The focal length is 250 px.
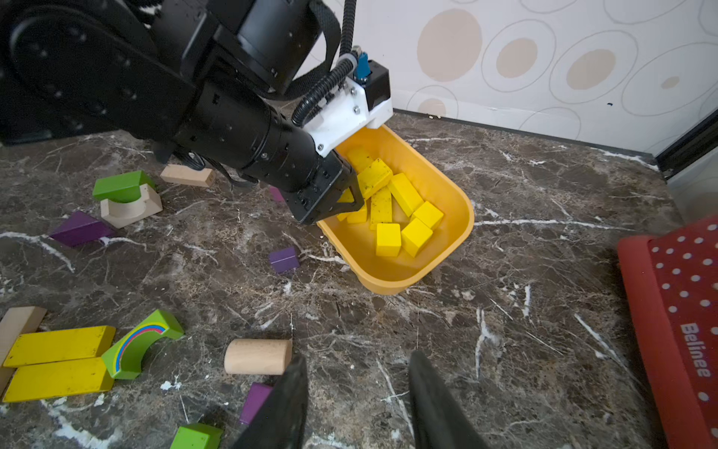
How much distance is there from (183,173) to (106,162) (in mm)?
155

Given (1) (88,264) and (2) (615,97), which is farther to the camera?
(2) (615,97)

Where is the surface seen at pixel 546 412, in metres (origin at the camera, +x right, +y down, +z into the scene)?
(0.188, 0.177, 0.250)

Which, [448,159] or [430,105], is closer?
[448,159]

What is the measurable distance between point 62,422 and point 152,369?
0.082 meters

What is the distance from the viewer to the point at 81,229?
1.071 feet

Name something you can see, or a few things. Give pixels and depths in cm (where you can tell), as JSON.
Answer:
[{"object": "orange-yellow tub", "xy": [392, 278]}, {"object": "green arch", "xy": [135, 346], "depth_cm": 26.1}, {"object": "wooden cylinder", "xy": [257, 356], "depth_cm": 24.9}]

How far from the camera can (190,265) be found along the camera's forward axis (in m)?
0.327

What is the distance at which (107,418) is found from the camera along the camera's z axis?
24.7 cm

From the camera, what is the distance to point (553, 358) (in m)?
0.275

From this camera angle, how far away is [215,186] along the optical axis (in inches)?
15.56

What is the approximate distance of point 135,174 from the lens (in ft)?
1.205

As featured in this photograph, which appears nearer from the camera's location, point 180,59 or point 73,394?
point 180,59

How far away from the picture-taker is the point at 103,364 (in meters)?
0.257

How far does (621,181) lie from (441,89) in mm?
329

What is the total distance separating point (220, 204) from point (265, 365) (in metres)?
0.233

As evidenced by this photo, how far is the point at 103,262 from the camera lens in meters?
0.329

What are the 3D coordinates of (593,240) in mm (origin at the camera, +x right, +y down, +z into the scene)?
(328, 24, 349)
